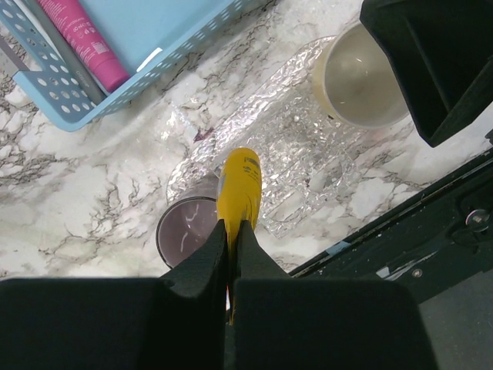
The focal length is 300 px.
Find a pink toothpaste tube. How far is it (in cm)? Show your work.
Location: (67, 15)
Edges: (72, 48), (96, 30)
Apparent span = sqrt((96 - 72)**2 + (48 - 30)**2) = 30 px
Real span ~ 3.0 cm
Depth = focal length * real span / apparent span = 300 * 3.0 / 30 = 30.0 cm
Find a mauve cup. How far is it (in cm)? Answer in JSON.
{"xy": [189, 221], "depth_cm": 36.3}
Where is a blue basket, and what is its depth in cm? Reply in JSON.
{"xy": [135, 27], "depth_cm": 31.2}
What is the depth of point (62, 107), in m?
0.271
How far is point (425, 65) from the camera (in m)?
0.133
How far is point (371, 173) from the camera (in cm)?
35.6
